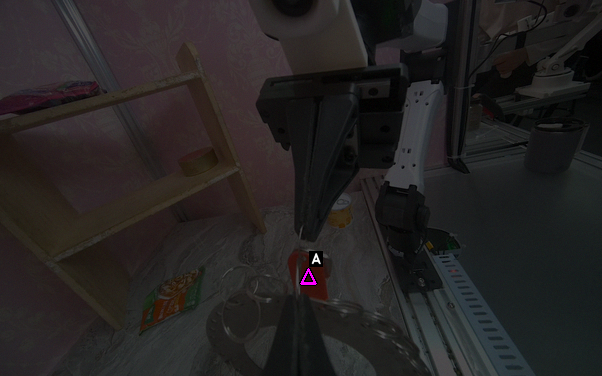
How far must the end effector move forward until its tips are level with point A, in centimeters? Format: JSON {"estimate_cm": 2.7}
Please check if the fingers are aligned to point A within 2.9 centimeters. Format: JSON {"estimate": true}
